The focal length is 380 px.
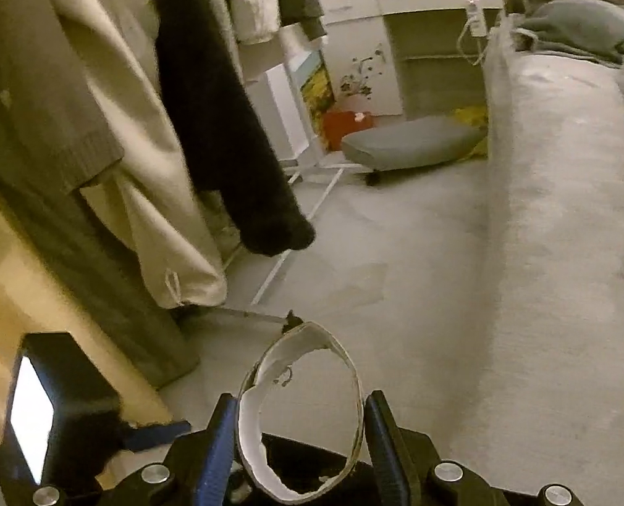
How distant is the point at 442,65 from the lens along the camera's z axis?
4.595ft

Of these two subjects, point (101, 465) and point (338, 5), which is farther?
point (338, 5)

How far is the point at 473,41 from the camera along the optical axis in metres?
1.199

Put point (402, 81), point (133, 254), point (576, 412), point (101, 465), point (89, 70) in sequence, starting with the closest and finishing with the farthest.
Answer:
point (101, 465)
point (576, 412)
point (89, 70)
point (133, 254)
point (402, 81)

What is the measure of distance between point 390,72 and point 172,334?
1.264m

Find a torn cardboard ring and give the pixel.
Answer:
(302, 416)

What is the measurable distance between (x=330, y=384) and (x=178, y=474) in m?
0.654

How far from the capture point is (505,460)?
0.498ft

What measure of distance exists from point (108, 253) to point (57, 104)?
35.4 cm

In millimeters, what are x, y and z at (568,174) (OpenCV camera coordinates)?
(259, -89, 317)

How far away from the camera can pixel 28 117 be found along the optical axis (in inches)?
10.78

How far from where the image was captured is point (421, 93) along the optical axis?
4.973ft

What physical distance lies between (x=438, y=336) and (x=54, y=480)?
705mm

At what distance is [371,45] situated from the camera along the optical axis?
1334 millimetres

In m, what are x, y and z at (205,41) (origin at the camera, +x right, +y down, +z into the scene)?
(-0.132, -0.275, 0.419)

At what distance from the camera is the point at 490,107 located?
3.075 ft

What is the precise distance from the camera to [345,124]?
1459mm

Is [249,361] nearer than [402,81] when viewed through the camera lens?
Yes
